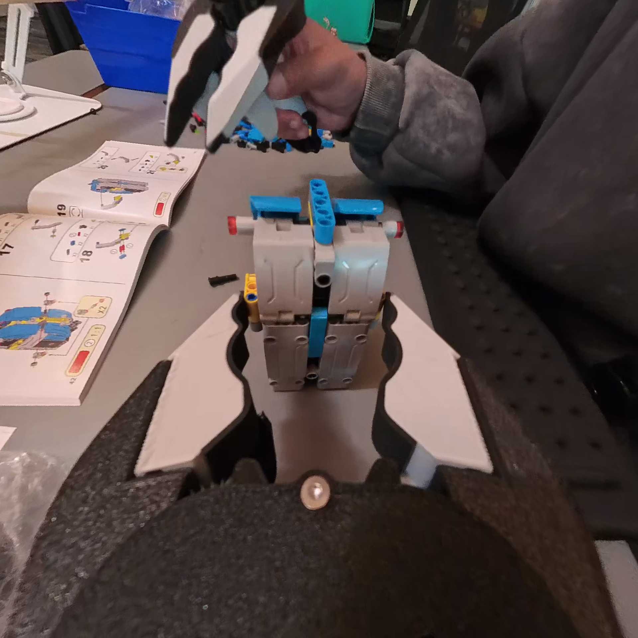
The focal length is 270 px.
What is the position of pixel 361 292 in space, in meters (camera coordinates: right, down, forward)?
(0.019, -0.012, 0.121)

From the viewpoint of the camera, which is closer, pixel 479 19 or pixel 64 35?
pixel 64 35

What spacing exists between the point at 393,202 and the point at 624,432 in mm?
314

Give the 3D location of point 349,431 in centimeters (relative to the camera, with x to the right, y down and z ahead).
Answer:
(2.0, 7.4, 17.5)

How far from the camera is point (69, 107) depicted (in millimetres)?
412

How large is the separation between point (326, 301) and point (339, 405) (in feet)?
0.295

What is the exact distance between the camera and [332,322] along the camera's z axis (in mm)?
132

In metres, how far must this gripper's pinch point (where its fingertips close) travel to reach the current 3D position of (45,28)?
0.999

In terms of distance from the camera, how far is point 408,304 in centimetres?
25.1

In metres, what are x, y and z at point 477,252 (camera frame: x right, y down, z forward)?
(0.166, -0.070, 0.281)

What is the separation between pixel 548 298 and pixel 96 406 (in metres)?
0.365

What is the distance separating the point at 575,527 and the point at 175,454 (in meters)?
0.082

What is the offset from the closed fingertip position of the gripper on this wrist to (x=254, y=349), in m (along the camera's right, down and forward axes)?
(-0.049, 0.038, 0.052)

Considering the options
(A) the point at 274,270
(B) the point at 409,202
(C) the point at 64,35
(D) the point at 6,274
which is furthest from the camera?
(C) the point at 64,35

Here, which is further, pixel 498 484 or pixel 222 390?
pixel 222 390

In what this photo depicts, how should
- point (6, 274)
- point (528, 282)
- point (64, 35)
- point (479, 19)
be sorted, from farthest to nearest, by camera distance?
1. point (479, 19)
2. point (64, 35)
3. point (528, 282)
4. point (6, 274)

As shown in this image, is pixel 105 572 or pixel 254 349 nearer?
pixel 105 572

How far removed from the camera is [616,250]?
17.7cm

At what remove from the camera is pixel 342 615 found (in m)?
0.038

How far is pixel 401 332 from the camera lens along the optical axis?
4.04 inches

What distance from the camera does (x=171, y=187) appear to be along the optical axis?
0.301 m

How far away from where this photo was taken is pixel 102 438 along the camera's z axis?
65 millimetres

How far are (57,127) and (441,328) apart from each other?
57.0cm

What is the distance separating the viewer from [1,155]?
1.045 feet

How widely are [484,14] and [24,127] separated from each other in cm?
152.5

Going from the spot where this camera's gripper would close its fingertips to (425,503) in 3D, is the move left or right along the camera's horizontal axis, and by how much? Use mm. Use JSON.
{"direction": "right", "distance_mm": 20}

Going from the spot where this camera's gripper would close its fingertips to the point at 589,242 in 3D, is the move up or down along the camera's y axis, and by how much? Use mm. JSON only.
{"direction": "up", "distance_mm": 40}
